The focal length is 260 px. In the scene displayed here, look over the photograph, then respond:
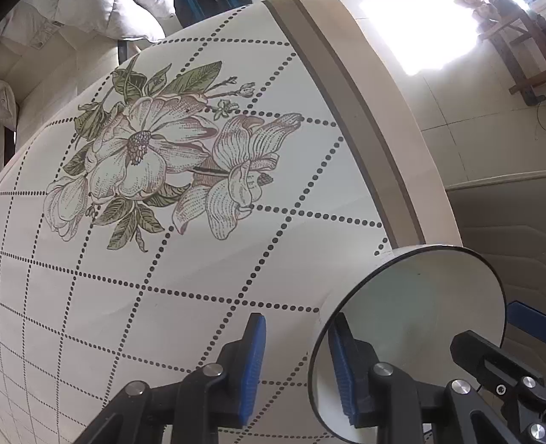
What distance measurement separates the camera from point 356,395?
64 mm

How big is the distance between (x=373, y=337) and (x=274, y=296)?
2.71 inches

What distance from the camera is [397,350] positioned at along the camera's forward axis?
0.475ft

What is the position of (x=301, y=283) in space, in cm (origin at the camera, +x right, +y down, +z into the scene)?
(1.7, 3.7, 15.2)

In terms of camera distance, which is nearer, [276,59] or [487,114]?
[276,59]

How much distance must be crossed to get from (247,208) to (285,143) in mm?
44

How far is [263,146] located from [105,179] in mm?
108

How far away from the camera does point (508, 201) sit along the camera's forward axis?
23.5cm

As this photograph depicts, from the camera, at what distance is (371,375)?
0.068 meters

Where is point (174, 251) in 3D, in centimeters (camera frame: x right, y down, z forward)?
(-6.0, 1.7, 15.1)

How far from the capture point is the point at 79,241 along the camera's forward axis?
0.151 metres

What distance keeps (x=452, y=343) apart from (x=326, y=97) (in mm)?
159

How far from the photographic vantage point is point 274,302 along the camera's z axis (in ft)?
0.499

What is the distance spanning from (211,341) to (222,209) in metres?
0.083

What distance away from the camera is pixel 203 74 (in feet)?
0.489

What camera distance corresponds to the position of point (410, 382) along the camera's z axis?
6.1 cm

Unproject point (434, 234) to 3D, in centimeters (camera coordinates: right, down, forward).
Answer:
(10.7, 0.6, 15.1)

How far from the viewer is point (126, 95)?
149 mm

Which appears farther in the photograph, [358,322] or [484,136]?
[484,136]

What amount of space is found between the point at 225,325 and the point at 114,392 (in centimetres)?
12.8

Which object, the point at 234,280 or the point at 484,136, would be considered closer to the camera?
the point at 234,280
